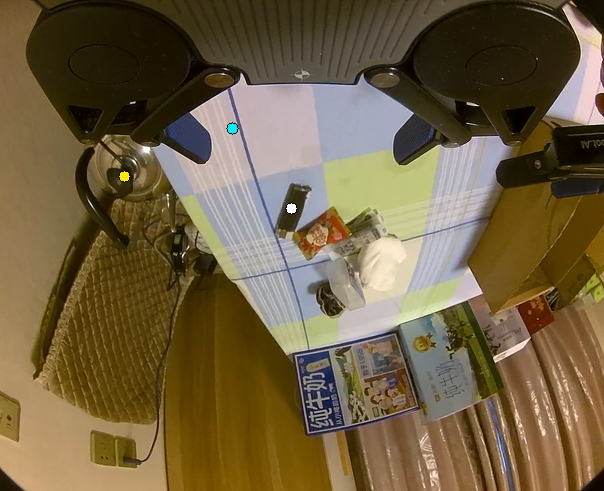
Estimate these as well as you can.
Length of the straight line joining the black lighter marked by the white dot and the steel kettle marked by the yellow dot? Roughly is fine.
28 cm
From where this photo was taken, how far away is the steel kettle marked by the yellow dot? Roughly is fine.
38 cm
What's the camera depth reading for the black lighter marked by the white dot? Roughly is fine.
33 cm
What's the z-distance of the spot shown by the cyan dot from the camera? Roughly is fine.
25 cm
